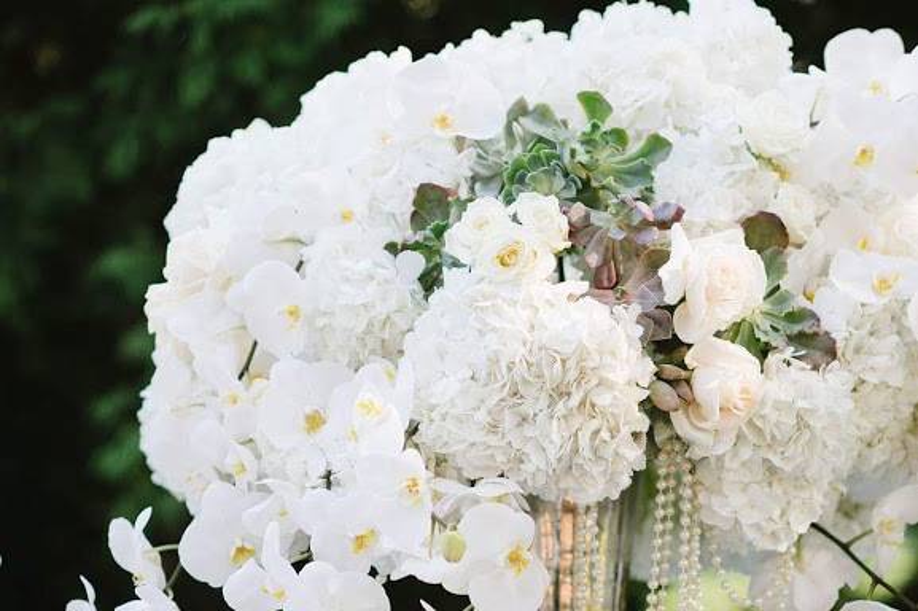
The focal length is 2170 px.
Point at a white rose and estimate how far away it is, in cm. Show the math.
Position in the image: (718, 395)
Edge pixels: (699, 457), (732, 344)
Size in pixels = √((732 - 699)² + (457 - 344)²) = 118 px
Physical size ≈ 8.2 cm
Distance from the camera = focal length × physical size / size in pixels = 2170 × 8.2 / 118 = 150.8 cm
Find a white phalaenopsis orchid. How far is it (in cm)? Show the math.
Position in the image: (220, 535)
Edge pixels: (202, 579), (236, 489)
Size in pixels = √((236 - 202)² + (579 - 489)²) = 96 px
Physical size ≈ 7.2 cm
Distance from the camera = focal length × physical size / size in pixels = 2170 × 7.2 / 96 = 162.8 cm
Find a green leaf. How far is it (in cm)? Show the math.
Position in the image: (651, 150)
Edge pixels: (618, 161), (672, 143)
Size in pixels = √((672 - 618)² + (161 - 143)²) = 57 px
Physical size ≈ 4.1 cm
Distance from the camera = focal length × physical size / size in pixels = 2170 × 4.1 / 57 = 156.1 cm
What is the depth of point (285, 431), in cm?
158.6
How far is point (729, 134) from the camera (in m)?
1.582
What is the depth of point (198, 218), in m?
1.741
